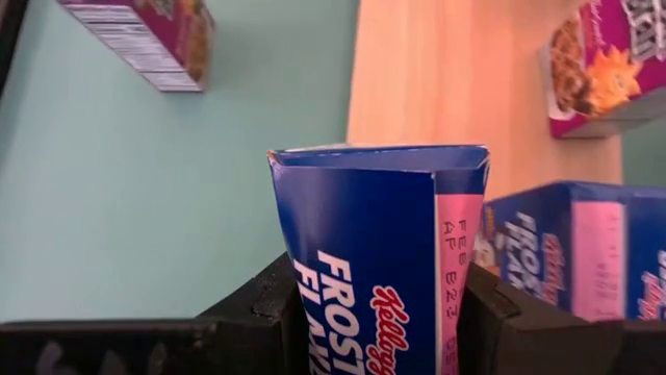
Need depth of point (461,281) from the camera.
(A) 0.033 m
(B) 0.063 m
(C) 0.018 m
(D) 0.119 m
Answer: B
I need to know if point (127,286) is closer than 0.57 m to the camera.
(A) Yes
(B) No
Answer: A
Checking: how far is point (643,168) from my camera right now?
(A) 0.447 m
(B) 0.291 m
(C) 0.190 m
Answer: B
Need depth of point (1,168) from the camera.
(A) 0.146 m
(B) 0.298 m
(C) 0.071 m
Answer: B
Checking: how far is point (112,254) from my camera right now?
(A) 0.585 m
(B) 0.291 m
Answer: B
How far from the camera would you say point (616,210) is?
(A) 0.107 m
(B) 0.218 m
Answer: A
Can you tell if point (376,25) is more than 0.6 m away from the camera?
(A) No
(B) Yes
Answer: A
